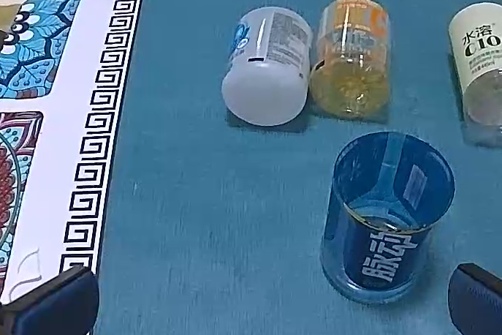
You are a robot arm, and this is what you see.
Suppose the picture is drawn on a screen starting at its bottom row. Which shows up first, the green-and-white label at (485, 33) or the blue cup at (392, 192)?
The blue cup
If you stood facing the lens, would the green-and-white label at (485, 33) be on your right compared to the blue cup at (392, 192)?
No
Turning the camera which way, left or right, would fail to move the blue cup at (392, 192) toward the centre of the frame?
Left
